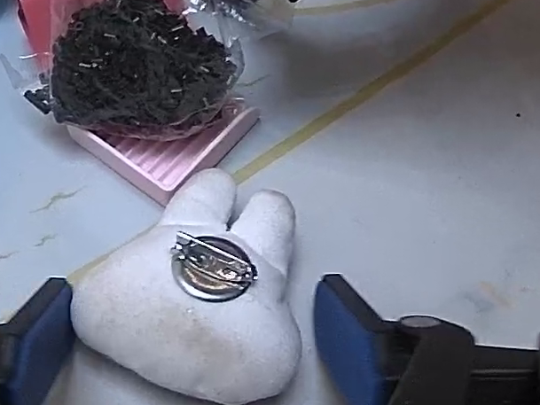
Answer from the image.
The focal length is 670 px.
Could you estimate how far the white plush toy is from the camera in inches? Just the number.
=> 5.4
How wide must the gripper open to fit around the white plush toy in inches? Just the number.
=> 1.7
